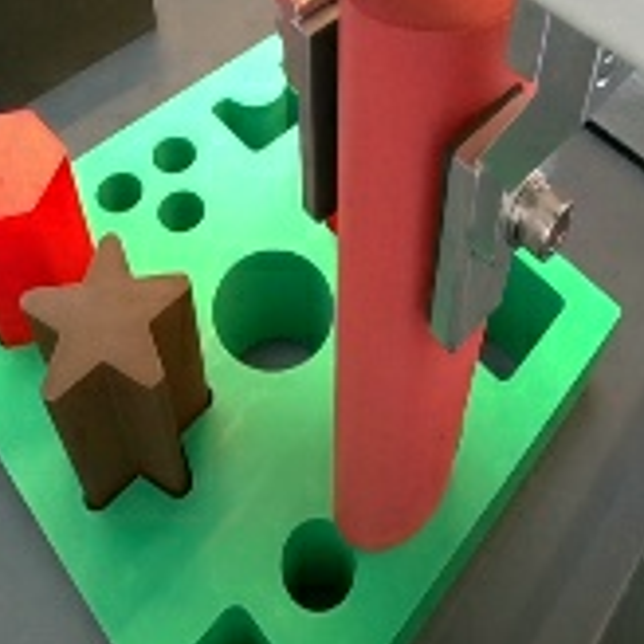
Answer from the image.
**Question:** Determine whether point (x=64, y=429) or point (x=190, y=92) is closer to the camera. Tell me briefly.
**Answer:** Of point (x=64, y=429) and point (x=190, y=92), the camera is closer to point (x=64, y=429).

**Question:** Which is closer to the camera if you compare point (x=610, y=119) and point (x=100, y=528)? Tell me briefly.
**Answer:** The nearer to the camera, of point (x=610, y=119) and point (x=100, y=528), is point (x=100, y=528).

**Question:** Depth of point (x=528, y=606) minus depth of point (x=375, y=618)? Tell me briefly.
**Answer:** From the viewpoint, point (x=528, y=606) is farther than point (x=375, y=618) by approximately 5.2 centimetres.

